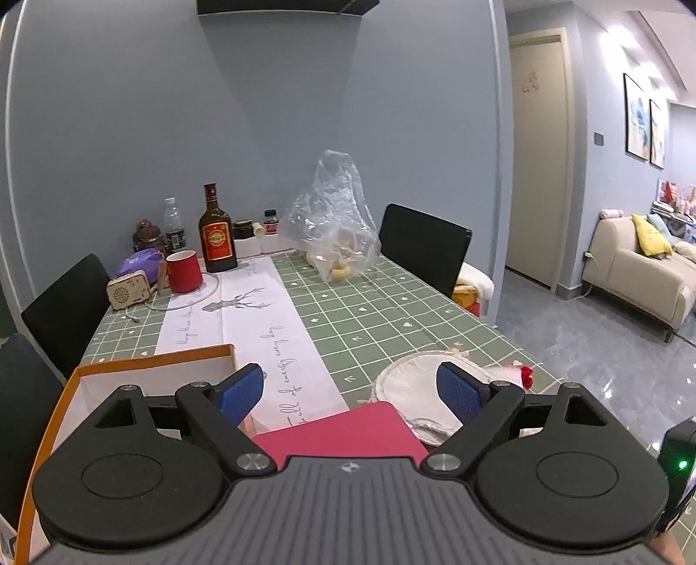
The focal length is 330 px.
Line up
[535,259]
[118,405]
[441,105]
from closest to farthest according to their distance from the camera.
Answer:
[118,405] < [441,105] < [535,259]

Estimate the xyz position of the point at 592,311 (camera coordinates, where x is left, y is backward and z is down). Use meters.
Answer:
(-1.835, -1.939, 0.169)

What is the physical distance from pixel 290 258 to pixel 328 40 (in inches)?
30.83

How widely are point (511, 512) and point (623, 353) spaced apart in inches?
87.71

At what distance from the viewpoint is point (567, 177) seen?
6.309ft

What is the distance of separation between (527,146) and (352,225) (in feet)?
7.531

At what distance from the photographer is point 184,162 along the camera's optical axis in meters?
0.877

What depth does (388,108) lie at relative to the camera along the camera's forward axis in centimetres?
106.4

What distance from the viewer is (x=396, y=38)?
0.955 metres

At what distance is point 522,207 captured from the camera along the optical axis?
245.3 cm

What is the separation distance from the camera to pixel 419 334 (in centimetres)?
55.7

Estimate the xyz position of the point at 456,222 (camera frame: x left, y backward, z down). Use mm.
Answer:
(-481, -1376, -298)

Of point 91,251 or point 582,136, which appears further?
point 582,136

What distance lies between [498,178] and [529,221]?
4.307 ft

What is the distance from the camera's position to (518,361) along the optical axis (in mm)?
457

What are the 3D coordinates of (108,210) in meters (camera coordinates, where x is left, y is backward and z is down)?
(0.781, -0.821, -0.257)

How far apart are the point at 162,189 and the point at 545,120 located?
8.557 feet

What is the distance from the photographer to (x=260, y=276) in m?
0.840

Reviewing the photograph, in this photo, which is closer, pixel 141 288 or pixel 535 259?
pixel 141 288

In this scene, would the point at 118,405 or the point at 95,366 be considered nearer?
the point at 118,405

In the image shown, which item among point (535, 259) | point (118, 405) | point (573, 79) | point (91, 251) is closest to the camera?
point (118, 405)

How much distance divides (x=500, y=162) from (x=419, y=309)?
111.8 cm

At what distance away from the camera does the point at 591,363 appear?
4.695ft
